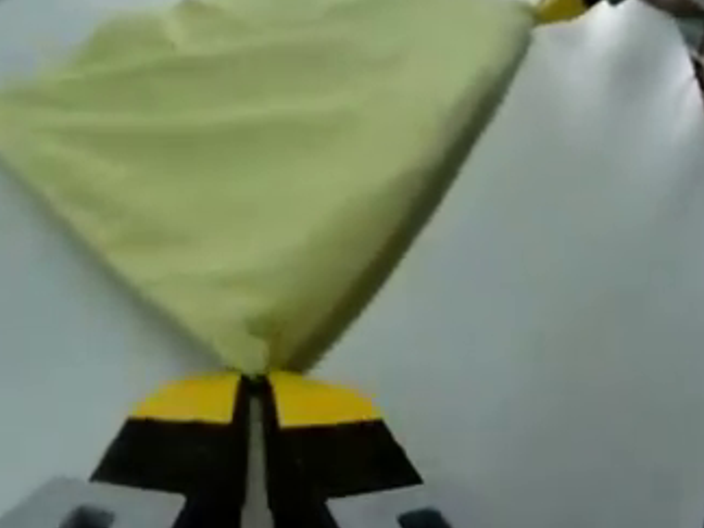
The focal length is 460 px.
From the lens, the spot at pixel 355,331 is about 15.1 centimeters away.
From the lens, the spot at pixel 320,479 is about 7.7 centimeters away.
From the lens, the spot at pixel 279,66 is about 22.3 centimeters away.
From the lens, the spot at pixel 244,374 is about 12.0 centimeters away.
